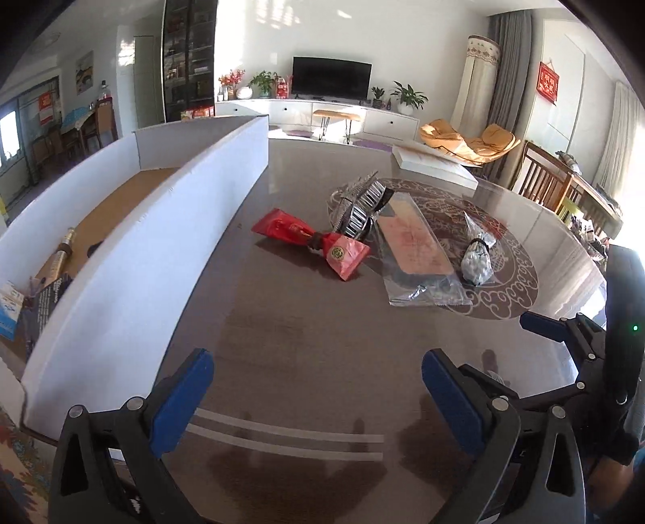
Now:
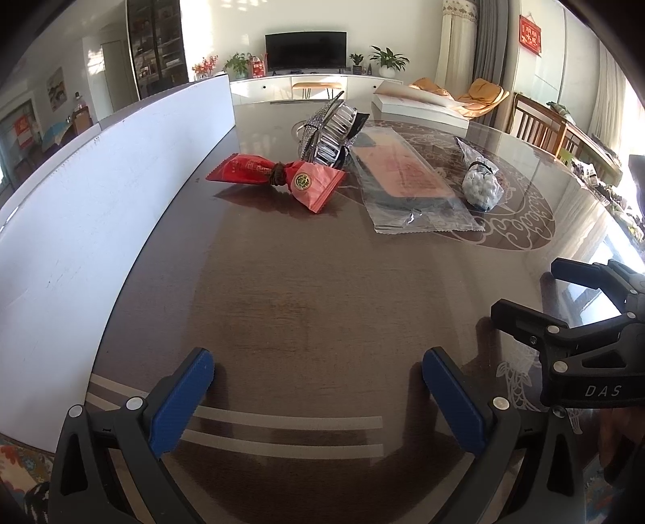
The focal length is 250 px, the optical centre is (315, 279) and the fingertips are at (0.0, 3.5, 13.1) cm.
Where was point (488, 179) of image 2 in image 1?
[483, 260]
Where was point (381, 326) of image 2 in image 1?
[388, 374]
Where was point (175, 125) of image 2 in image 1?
[226, 174]
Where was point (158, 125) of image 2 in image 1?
[214, 175]
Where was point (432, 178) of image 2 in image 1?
[437, 254]
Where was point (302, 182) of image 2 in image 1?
[337, 254]
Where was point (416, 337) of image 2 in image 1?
[411, 383]
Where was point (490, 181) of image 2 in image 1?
[484, 262]
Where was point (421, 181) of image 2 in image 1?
[428, 258]
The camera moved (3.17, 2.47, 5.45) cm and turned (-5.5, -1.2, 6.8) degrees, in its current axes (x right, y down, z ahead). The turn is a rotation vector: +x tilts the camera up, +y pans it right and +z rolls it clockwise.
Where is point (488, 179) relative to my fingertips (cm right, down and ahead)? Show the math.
In image 1: (483, 260)
Lens distortion: too large to triangulate
Estimated depth ≈ 17.6 cm
Right of the camera ≈ 16.0 cm
Down from the camera ≈ -9.3 cm
Offset = (right, down, depth) - fingertips = (16.0, -9.3, 17.6) - (0.0, 3.5, 13.1) = (16.0, -12.8, 4.5) cm
Would the fingertips close on that exact spot? no
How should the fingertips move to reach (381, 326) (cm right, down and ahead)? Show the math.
In image 1: (388, 374)
Lens distortion: too large to triangulate
Estimated depth ≈ 12.8 cm
Right of the camera ≈ 3.5 cm
Down from the camera ≈ 2.5 cm
Offset = (right, down, depth) - fingertips = (3.5, 2.5, 12.8) - (0.0, 3.5, 13.1) = (3.5, -1.0, -0.3) cm
Would the fingertips close on that exact spot? maybe
